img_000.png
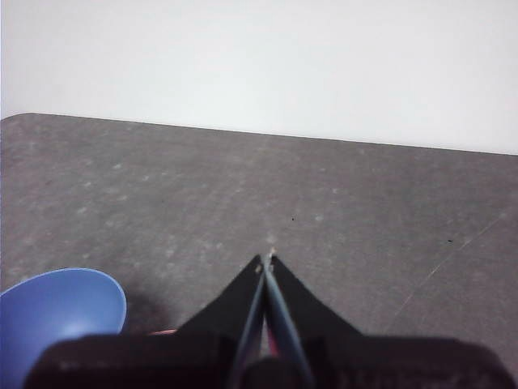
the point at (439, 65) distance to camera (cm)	67.4
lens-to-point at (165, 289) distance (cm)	46.7
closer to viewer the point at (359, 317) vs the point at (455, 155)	point at (359, 317)
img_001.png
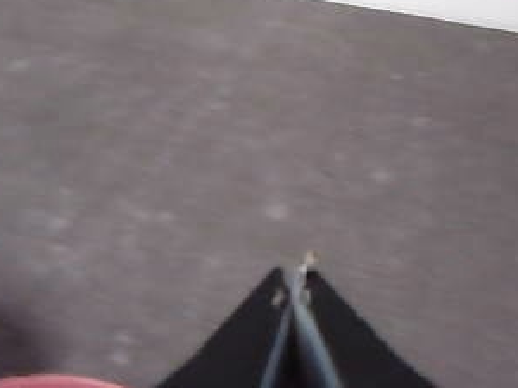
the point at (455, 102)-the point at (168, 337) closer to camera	point at (168, 337)
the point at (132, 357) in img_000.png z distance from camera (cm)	5.3
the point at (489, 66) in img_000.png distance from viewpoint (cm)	65.7
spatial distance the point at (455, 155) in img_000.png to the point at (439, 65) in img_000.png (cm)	17.9
